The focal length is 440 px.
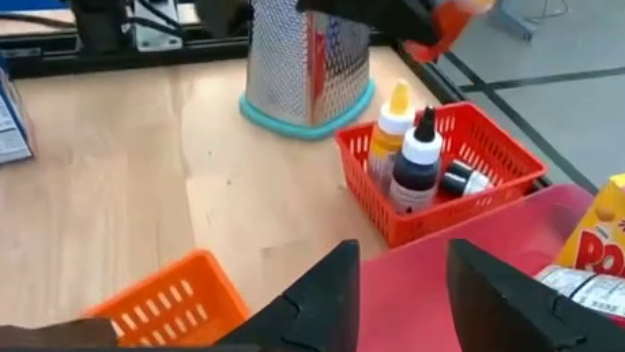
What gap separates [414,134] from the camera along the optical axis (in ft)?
1.010

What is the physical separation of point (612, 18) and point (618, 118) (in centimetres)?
144.6

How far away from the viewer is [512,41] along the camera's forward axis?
2646mm

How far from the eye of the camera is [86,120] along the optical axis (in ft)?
1.546

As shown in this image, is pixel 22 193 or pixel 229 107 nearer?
pixel 22 193

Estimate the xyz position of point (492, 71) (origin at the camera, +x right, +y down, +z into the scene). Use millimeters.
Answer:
(994, -576, 2351)

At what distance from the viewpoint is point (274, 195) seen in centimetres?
40.0

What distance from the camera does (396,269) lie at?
0.300 meters

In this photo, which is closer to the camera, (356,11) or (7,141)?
(356,11)

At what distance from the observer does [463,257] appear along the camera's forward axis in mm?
90

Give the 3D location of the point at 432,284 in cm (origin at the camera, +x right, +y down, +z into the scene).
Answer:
(8.8, 7.9, 31.5)

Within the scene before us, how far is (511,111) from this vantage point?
2.076 metres

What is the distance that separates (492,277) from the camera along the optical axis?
0.079 meters

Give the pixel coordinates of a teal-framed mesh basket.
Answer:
(309,70)

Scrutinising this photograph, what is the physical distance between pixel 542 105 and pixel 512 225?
83.09 inches

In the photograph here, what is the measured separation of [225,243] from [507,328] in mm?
309

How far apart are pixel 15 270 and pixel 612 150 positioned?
220.0 centimetres

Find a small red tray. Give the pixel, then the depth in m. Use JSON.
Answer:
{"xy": [467, 157], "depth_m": 0.431}

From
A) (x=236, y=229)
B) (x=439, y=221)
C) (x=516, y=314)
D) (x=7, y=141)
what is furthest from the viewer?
(x=7, y=141)
